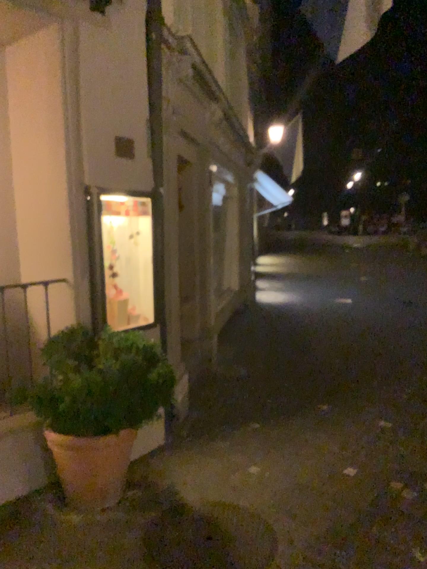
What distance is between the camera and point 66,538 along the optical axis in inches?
101

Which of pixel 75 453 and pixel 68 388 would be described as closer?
pixel 68 388

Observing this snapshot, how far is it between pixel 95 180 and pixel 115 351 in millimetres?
1158

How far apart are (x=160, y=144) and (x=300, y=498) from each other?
2.60 meters

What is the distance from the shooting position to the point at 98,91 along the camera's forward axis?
10.3 feet

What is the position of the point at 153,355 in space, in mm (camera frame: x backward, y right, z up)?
(-2805, -346, -453)

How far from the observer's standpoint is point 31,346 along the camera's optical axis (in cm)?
347

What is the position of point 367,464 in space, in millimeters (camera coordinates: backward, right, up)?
(-3455, 1114, -1345)

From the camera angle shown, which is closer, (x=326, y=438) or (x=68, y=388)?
(x=68, y=388)

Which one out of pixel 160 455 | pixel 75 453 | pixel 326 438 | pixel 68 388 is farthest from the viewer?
pixel 326 438

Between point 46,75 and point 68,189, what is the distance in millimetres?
769

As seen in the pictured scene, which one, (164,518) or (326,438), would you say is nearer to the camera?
(164,518)

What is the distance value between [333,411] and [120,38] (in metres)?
3.60

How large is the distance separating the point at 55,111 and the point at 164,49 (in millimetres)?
1018

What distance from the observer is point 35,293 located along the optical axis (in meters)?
3.37

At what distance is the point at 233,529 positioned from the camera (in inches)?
104

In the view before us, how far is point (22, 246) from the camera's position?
11.3 feet

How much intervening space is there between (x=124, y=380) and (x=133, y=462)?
1.15m

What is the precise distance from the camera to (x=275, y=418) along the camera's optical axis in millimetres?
4348

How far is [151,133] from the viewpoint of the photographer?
3.45 metres

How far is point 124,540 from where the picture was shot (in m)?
2.54

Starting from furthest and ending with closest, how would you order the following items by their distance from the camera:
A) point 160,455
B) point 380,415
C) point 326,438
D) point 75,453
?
point 380,415
point 326,438
point 160,455
point 75,453

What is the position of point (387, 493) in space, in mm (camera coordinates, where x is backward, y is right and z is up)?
(-3059, 1114, -1375)
